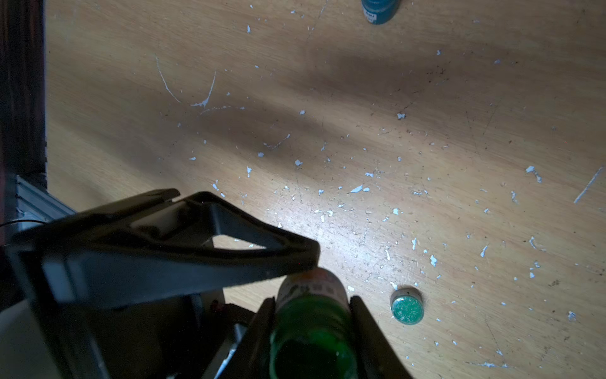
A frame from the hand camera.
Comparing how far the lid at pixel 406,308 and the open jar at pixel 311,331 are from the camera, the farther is the lid.
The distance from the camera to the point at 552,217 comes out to 187 millimetres.
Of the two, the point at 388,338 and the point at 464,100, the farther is the point at 388,338.
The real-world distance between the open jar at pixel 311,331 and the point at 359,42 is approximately 230 millimetres.
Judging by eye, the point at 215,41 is 254 millimetres from the camera.
